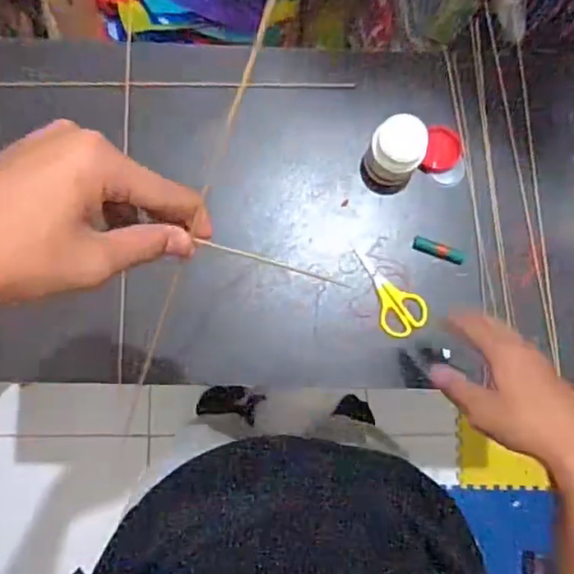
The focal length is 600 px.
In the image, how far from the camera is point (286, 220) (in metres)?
0.69

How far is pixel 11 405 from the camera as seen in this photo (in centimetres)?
139.7

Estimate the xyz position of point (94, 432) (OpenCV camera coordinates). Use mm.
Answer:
(-478, 361, 1498)

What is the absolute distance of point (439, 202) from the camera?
0.70 m

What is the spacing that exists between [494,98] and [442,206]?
0.14 metres

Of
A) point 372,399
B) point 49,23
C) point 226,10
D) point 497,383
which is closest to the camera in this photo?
point 497,383

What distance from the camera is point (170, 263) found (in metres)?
0.66

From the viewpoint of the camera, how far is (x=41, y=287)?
0.933 feet

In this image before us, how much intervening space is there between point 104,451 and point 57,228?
135.8cm

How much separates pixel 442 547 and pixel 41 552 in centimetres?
131.2

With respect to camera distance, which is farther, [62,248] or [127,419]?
[127,419]

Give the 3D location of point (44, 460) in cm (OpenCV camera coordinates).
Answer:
(-58.4, 41.7, 144.9)

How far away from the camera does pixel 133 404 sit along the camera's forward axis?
1521mm

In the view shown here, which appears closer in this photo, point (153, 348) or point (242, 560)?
point (242, 560)

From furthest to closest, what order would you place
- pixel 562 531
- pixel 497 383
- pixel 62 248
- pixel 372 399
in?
1. pixel 372 399
2. pixel 497 383
3. pixel 562 531
4. pixel 62 248

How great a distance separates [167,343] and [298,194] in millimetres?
227

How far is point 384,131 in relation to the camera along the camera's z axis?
63.4 cm

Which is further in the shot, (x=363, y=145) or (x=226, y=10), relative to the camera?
(x=226, y=10)

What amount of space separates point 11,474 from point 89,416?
212 millimetres

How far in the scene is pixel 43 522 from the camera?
4.749 ft

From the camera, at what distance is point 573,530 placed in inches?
16.00

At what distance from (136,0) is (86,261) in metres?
1.19

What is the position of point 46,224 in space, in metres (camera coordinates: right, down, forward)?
(-0.110, -0.028, 0.275)
